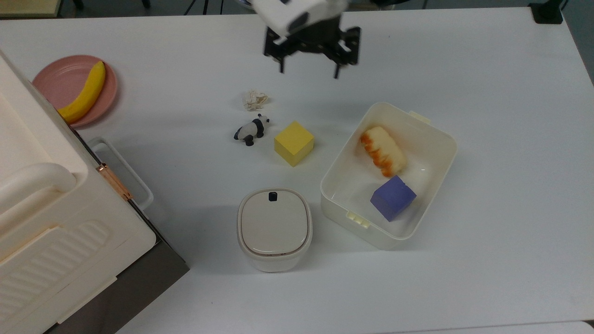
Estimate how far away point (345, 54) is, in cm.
66.1
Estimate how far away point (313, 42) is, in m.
0.583
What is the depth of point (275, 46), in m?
0.661
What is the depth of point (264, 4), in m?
0.508
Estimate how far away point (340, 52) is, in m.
0.665
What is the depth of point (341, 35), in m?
0.614
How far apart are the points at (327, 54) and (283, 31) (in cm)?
14.2
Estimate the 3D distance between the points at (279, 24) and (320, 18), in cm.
7.6
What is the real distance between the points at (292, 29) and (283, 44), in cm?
14.9
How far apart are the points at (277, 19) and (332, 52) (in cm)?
15.2
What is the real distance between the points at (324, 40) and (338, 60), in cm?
7.6
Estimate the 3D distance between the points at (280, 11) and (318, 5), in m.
0.047
